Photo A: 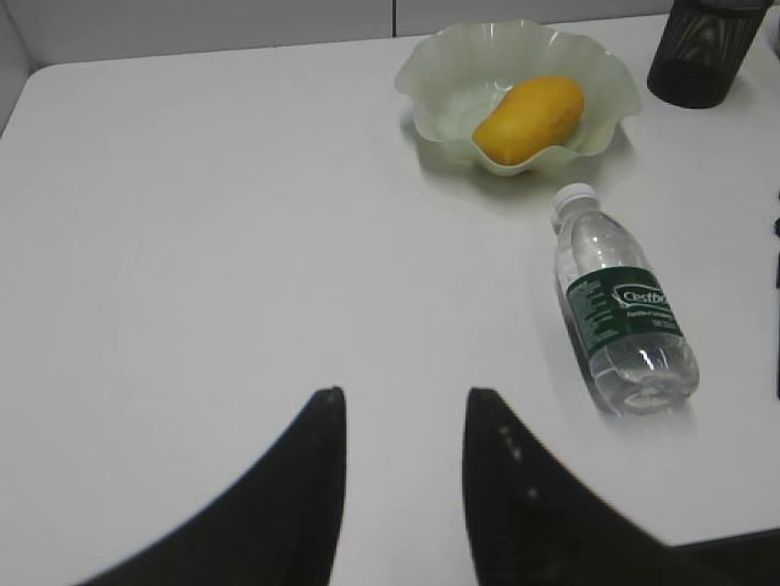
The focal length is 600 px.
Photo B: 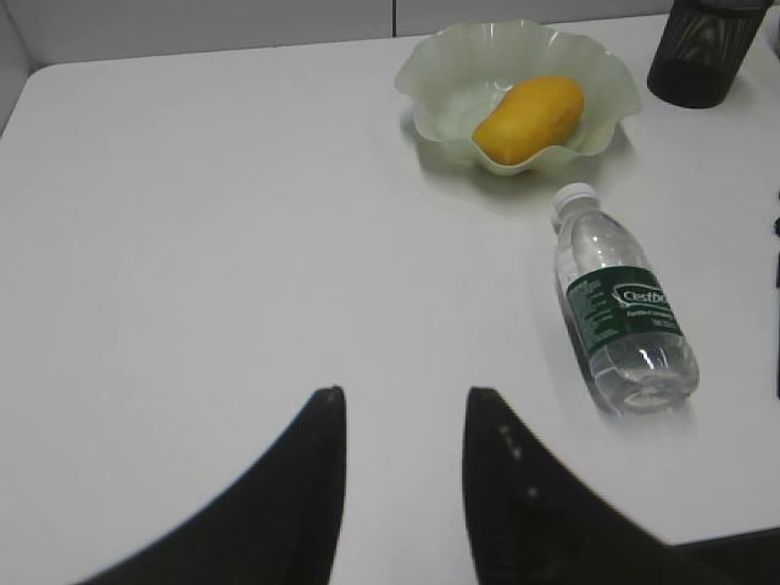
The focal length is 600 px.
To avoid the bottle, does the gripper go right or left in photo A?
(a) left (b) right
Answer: a
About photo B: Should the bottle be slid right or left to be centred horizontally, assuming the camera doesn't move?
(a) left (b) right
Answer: a
